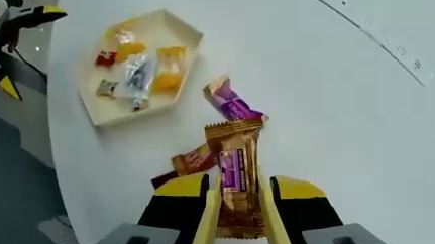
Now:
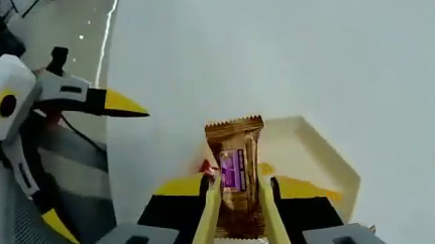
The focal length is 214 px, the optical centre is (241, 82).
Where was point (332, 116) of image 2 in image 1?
[198, 12]
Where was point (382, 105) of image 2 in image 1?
[246, 0]
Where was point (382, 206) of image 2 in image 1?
[240, 64]
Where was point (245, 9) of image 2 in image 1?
out of view
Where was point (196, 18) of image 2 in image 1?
out of view
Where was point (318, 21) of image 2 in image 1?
out of view
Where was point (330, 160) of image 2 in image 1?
[183, 31]
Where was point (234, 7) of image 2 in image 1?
out of view
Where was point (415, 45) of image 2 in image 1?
out of view
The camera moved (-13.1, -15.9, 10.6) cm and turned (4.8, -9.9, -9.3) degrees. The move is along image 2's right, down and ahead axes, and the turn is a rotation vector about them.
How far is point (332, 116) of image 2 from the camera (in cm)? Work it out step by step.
In image 1: (198, 12)
Lens distortion: too large to triangulate
Depth ≈ 29.9 cm
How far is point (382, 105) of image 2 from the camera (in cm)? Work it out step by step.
In image 1: (246, 0)
Lens distortion: too large to triangulate
Depth ≈ 30.0 cm
